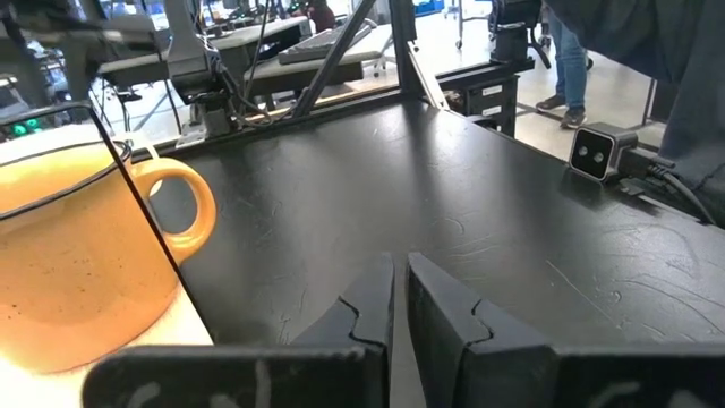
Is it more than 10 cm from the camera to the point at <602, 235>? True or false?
True.
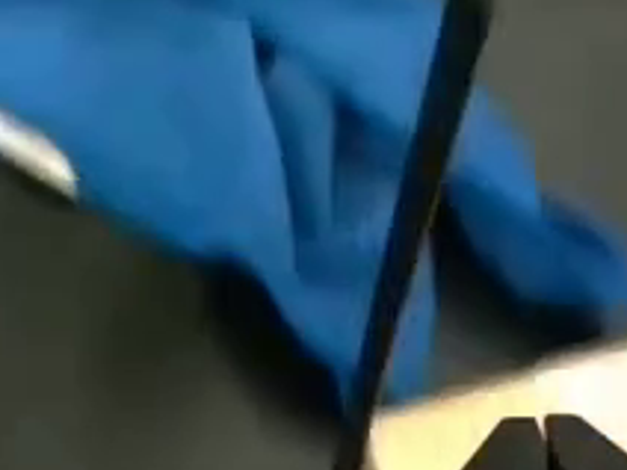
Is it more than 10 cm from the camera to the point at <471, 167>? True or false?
True.
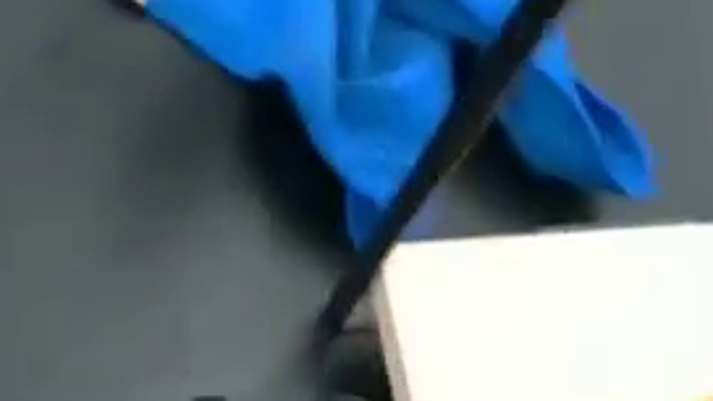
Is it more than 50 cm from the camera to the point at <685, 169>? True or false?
False.
